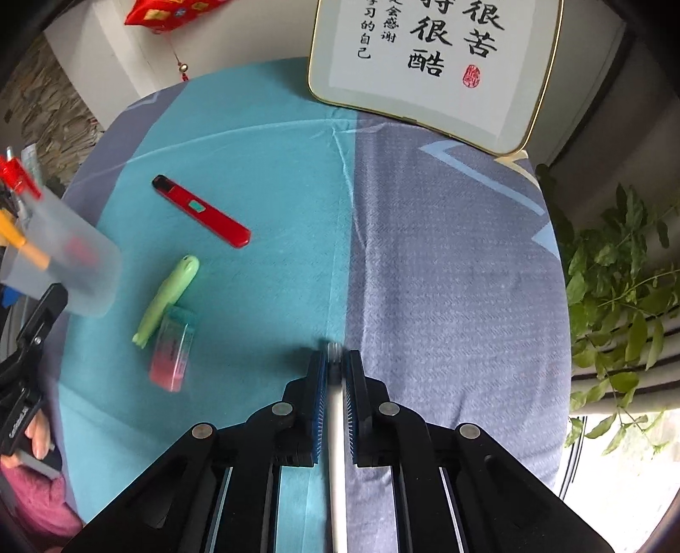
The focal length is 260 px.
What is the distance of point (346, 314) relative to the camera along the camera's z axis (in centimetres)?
13.4

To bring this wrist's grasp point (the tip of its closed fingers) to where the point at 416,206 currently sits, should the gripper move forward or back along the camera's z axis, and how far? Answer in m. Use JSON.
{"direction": "forward", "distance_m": 0.024}

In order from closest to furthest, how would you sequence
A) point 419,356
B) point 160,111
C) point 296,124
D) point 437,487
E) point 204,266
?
point 437,487
point 419,356
point 204,266
point 296,124
point 160,111

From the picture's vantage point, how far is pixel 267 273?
14.4 centimetres

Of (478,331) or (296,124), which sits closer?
(478,331)

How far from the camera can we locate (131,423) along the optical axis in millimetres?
115

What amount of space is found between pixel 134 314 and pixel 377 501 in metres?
0.188

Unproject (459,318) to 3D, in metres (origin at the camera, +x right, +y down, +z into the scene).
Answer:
(0.066, 0.015, 0.130)

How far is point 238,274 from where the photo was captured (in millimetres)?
145

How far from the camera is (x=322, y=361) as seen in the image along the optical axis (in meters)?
0.111

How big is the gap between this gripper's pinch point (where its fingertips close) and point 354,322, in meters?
0.022

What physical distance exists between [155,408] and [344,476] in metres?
0.118

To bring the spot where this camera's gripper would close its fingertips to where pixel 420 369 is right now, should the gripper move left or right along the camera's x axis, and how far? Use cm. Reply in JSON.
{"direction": "right", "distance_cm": 4.0}

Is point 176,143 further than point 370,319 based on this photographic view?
Yes

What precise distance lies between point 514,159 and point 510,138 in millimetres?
23

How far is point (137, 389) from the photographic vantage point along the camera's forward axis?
0.123 m

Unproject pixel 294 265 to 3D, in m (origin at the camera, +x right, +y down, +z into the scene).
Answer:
(-0.024, -0.014, 0.145)

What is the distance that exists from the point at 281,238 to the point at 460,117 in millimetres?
166

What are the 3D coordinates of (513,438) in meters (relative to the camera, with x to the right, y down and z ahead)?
(0.099, 0.083, 0.105)

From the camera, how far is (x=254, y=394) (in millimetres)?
124

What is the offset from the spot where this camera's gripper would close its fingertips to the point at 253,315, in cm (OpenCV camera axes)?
(-4.7, -2.3, 0.8)

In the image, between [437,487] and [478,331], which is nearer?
[437,487]

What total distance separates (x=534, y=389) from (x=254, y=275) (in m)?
0.178

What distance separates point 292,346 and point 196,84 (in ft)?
1.239

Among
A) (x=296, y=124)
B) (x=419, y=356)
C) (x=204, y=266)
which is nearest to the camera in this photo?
(x=419, y=356)

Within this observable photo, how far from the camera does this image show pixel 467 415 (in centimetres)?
11.3

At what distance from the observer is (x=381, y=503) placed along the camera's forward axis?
10.0 cm
